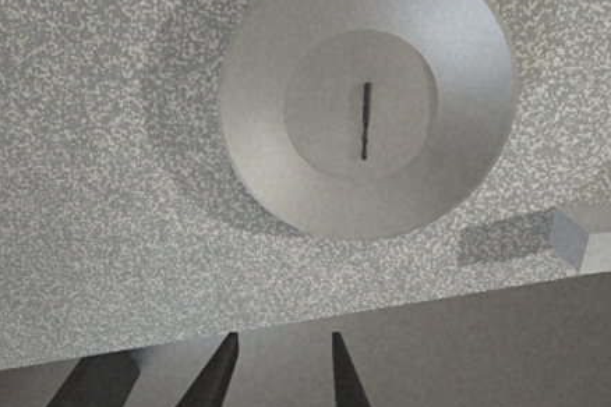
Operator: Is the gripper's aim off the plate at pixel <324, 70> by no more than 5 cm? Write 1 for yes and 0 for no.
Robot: 0
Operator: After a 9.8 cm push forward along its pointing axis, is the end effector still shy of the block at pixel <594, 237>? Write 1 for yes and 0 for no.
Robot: 1
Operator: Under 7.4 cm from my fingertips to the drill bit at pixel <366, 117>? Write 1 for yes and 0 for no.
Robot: 0
